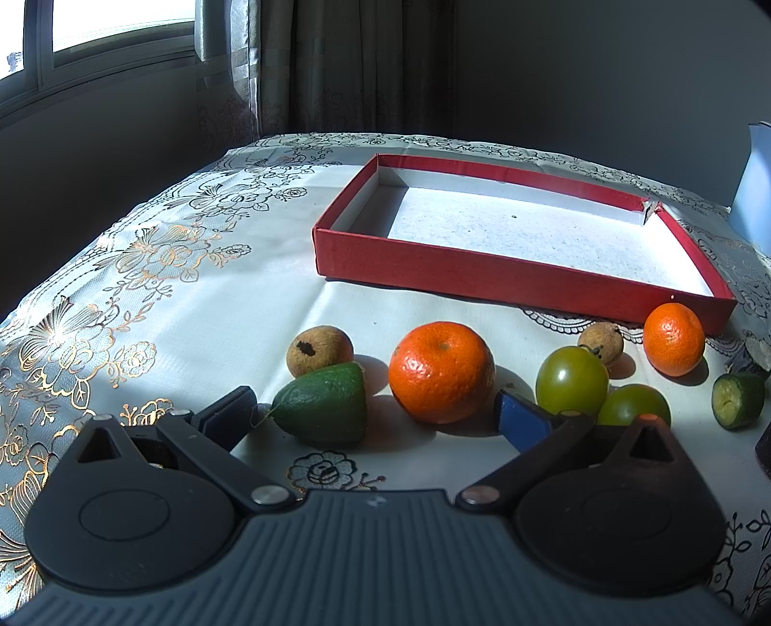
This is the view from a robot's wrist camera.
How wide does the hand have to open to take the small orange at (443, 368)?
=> ~4.2 centimeters
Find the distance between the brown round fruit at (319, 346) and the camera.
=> ~15.2 centimeters
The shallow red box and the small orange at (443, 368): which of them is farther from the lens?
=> the shallow red box
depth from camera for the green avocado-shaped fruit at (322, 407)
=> ~12.6 centimeters
